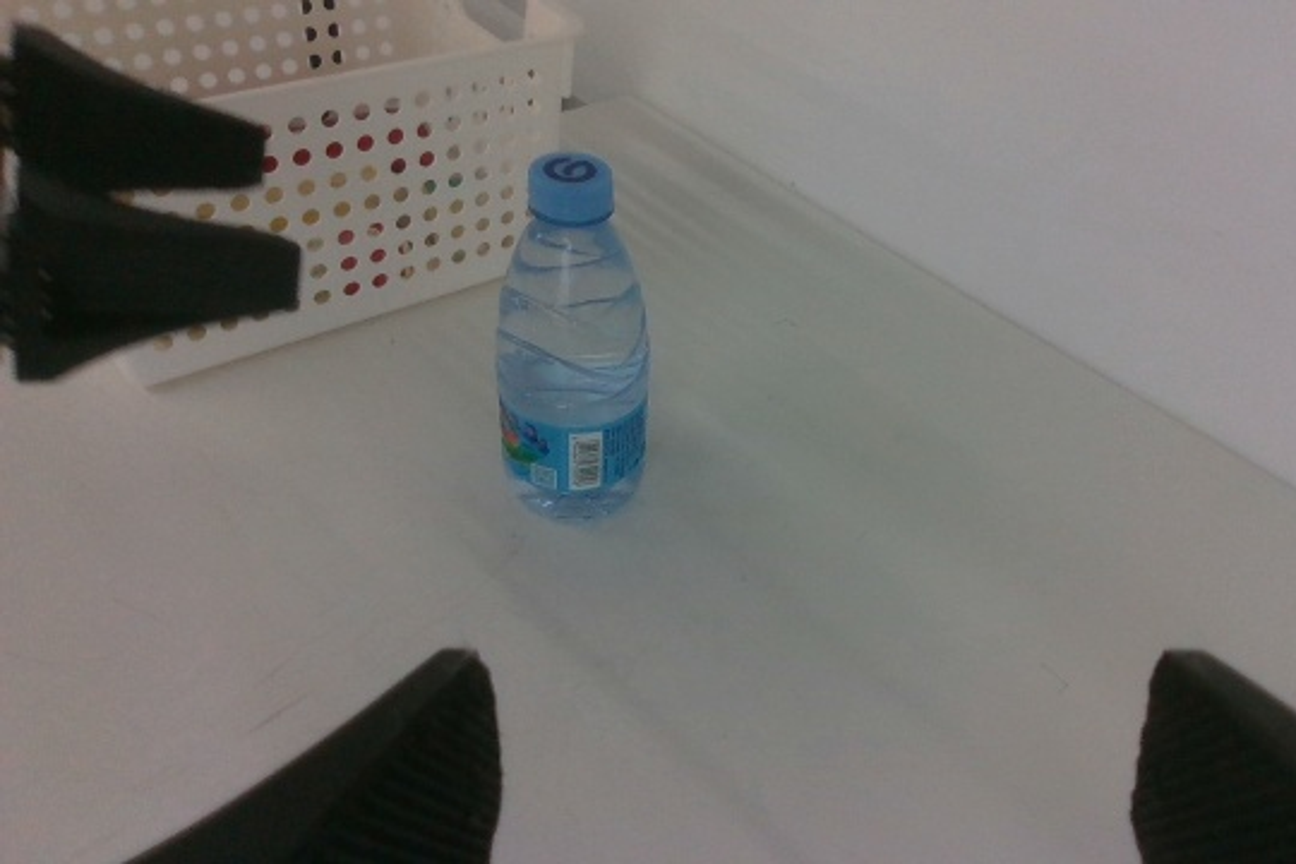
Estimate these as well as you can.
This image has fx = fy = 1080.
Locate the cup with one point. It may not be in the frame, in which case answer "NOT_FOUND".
NOT_FOUND

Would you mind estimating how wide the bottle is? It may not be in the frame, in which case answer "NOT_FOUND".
2.4 in.

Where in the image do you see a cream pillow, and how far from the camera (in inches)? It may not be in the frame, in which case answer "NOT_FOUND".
NOT_FOUND

